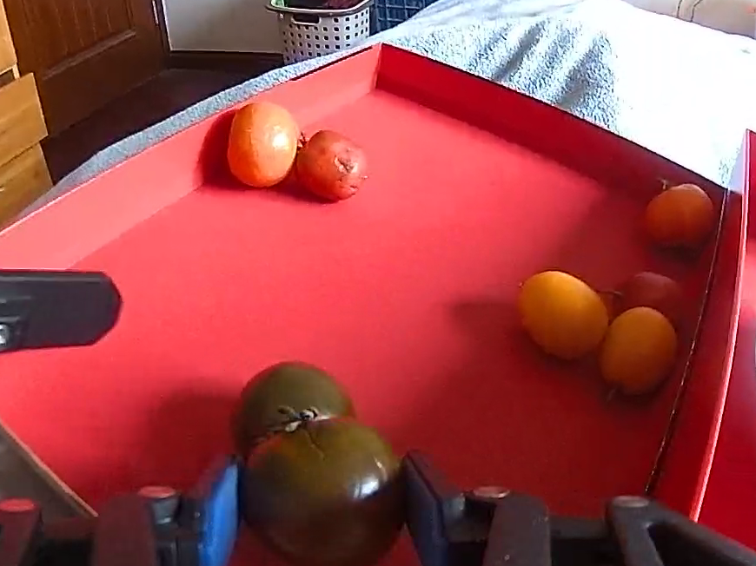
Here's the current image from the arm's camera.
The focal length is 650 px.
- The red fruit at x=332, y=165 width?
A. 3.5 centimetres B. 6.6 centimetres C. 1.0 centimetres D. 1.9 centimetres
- A. 3.5 centimetres
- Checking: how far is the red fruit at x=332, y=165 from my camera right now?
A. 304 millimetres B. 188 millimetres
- A. 304 millimetres
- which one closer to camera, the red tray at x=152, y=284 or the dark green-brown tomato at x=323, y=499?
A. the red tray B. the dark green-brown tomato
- B. the dark green-brown tomato
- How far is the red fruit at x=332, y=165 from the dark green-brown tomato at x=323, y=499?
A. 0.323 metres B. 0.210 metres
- B. 0.210 metres
